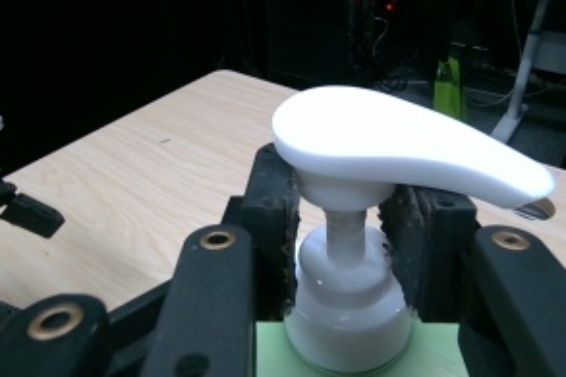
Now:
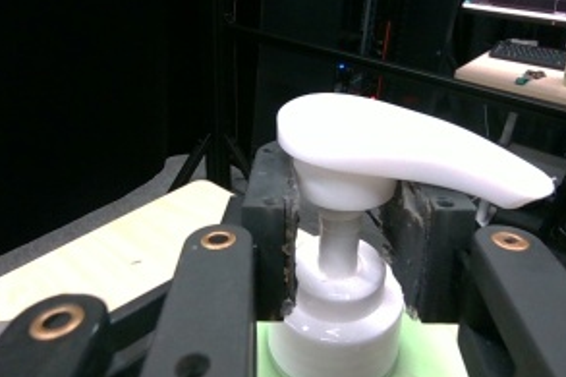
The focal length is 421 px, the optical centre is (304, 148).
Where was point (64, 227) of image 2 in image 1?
hidden
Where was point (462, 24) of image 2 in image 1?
out of view
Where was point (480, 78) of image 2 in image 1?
out of view
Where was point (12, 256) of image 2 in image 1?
hidden
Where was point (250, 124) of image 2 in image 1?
[264, 43]
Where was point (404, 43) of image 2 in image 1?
out of view
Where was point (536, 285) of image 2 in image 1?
on the gripper
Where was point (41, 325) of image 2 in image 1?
on the gripper
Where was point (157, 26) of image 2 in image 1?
out of view
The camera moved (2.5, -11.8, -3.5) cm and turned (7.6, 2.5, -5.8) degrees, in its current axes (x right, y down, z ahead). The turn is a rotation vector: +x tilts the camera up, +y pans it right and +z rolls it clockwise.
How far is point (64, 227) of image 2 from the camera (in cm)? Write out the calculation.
In image 1: hidden, so can't triangulate
Depth ≈ 150.2 cm
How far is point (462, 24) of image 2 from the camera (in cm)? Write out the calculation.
In image 1: out of view, so can't triangulate
Depth ≈ 198.1 cm
